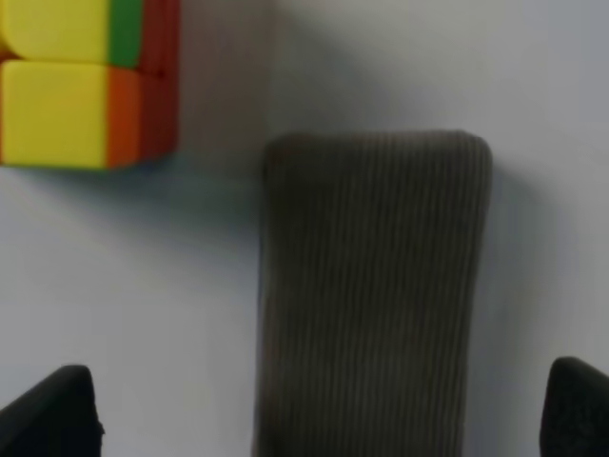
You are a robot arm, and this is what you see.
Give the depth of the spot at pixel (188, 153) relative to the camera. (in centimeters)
17.1 cm
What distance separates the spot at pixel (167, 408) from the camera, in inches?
7.5 in
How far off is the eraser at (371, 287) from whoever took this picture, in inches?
6.3 in
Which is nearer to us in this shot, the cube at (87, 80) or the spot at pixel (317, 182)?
the cube at (87, 80)
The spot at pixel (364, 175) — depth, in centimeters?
15.4 cm
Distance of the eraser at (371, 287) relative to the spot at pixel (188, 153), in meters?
0.066 m
